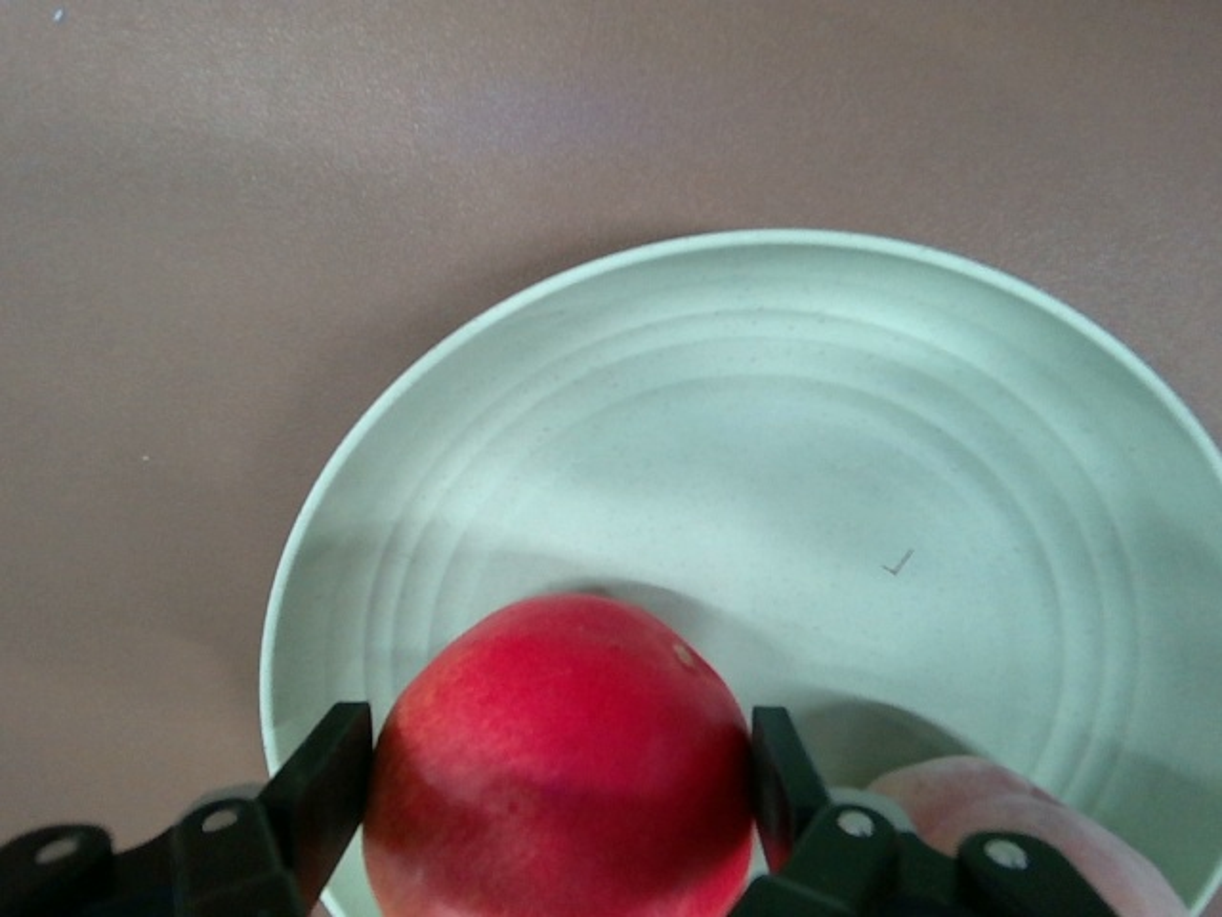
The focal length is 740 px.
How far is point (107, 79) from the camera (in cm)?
16.0
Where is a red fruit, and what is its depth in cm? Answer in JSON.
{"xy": [566, 765], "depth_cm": 12.6}
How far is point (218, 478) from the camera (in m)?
0.183
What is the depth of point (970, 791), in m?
0.158
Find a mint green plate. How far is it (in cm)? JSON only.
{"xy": [860, 478], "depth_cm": 16.9}
